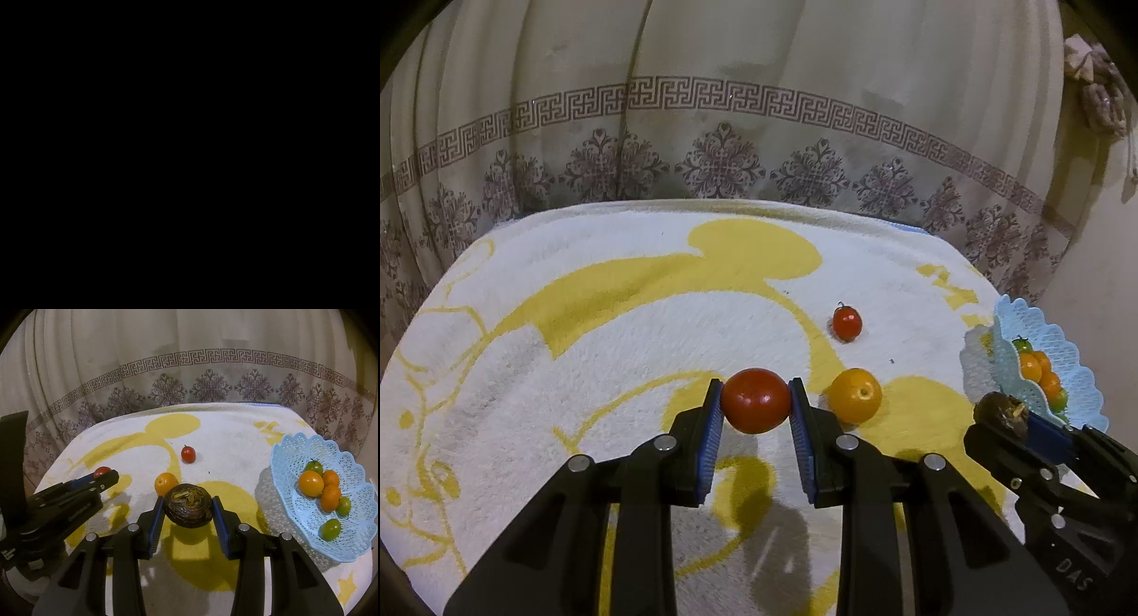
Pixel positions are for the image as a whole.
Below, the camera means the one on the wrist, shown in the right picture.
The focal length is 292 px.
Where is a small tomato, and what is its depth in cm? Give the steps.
Pixel: (847, 322)
Opposite edges: (839, 340), (853, 308)
Apparent size = √((853 − 839)² + (340 − 308)²) = 35 px
Actual size ≈ 3.0 cm
Distance from the camera = focal length × actual size / apparent size = 292 × 3.0 / 35 = 25.0 cm
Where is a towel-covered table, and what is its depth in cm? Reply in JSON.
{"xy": [569, 341], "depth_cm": 18.6}
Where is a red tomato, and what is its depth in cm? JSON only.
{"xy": [756, 400], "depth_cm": 10.4}
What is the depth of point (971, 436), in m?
0.099
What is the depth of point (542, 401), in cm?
14.8
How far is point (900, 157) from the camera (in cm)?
42.6
